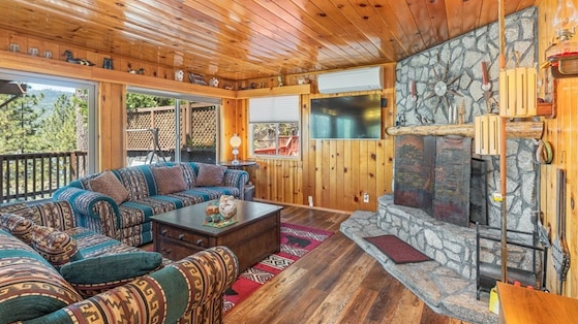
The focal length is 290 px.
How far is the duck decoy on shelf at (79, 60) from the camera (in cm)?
339.3
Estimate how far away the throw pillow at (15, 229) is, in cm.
158.2
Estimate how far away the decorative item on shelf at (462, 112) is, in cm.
290.2
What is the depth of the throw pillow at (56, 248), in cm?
145.0
